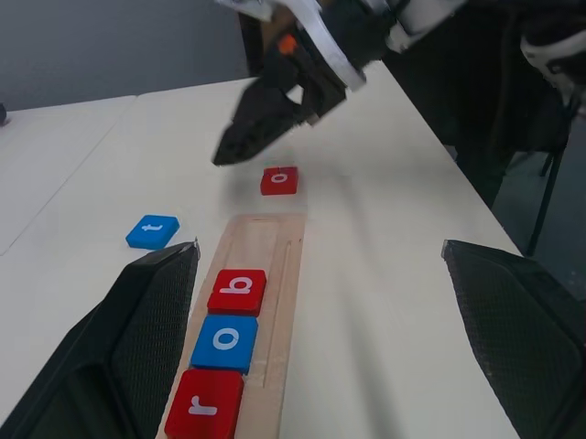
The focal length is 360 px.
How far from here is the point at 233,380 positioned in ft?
0.62

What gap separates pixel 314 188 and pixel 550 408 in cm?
28.0

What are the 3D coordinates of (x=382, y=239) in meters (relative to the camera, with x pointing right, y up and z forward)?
(0.067, -0.014, 0.273)

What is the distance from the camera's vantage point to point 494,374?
8.1cm

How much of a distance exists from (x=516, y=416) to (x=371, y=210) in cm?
23.3

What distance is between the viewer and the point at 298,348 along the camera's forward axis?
0.21m

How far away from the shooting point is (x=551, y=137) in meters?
0.82

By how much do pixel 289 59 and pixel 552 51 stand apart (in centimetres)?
19.0

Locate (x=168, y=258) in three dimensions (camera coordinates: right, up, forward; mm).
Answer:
(-29, -9, 84)

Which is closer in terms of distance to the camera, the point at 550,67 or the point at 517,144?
the point at 550,67

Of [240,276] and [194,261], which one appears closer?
[194,261]

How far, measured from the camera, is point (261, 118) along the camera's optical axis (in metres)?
0.26

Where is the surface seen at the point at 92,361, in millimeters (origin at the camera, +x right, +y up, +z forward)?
(-32, -22, 57)

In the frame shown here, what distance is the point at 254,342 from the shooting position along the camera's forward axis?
0.21 meters

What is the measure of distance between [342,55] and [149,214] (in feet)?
0.72

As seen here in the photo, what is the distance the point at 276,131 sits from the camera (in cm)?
27.3

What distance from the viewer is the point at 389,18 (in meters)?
0.23

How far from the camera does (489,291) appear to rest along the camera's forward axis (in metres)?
0.08

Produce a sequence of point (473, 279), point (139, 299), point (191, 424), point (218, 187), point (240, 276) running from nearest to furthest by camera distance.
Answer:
point (139, 299) < point (473, 279) < point (191, 424) < point (240, 276) < point (218, 187)

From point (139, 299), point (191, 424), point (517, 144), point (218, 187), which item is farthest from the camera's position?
point (517, 144)

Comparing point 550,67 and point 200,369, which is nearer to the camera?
point 200,369

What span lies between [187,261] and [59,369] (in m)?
0.04

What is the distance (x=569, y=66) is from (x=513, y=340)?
0.923 feet
